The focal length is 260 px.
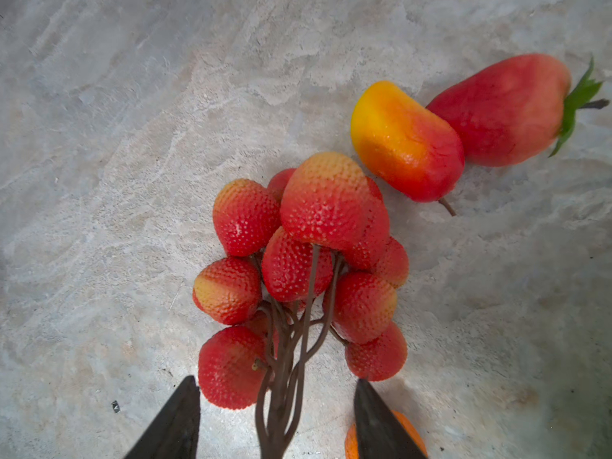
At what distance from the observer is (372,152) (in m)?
0.17

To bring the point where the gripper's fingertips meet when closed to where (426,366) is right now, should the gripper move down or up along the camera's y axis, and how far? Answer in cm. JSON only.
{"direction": "down", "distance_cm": 3.1}

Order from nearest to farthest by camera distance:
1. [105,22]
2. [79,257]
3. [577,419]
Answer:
[577,419] < [79,257] < [105,22]

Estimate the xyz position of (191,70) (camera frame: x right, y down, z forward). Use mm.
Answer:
(-104, -133, 229)

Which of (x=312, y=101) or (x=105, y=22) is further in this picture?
(x=105, y=22)

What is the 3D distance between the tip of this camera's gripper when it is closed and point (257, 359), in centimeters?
4.0

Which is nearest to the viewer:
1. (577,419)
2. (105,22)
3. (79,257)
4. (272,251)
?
(272,251)

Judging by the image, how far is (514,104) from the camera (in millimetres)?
160

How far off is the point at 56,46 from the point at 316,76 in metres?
0.27

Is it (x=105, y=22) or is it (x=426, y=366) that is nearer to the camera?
(x=426, y=366)

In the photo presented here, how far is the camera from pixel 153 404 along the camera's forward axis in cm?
18.2

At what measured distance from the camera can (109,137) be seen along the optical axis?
0.739ft

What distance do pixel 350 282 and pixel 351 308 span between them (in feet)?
0.04

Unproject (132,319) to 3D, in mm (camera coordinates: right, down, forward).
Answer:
(-141, 69, 194)

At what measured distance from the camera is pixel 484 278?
0.18m

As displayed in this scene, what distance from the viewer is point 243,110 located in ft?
0.72

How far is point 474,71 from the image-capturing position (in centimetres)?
20.9

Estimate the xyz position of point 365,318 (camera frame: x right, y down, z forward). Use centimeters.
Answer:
(2.9, 4.2, 12.9)

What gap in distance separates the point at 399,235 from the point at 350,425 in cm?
12.6

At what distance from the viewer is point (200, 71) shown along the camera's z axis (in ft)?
0.75

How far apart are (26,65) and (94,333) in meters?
0.27

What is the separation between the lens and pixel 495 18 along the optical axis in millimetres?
215

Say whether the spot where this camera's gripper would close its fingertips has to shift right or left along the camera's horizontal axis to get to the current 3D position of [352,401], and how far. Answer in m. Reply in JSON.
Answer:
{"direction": "right", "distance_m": 0.040}

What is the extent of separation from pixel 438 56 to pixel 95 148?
0.984ft

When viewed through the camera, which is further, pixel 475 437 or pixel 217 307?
pixel 475 437

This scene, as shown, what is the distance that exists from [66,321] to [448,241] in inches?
12.16

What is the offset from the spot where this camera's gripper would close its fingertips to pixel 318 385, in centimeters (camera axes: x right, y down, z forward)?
(1.7, 4.8, 8.5)
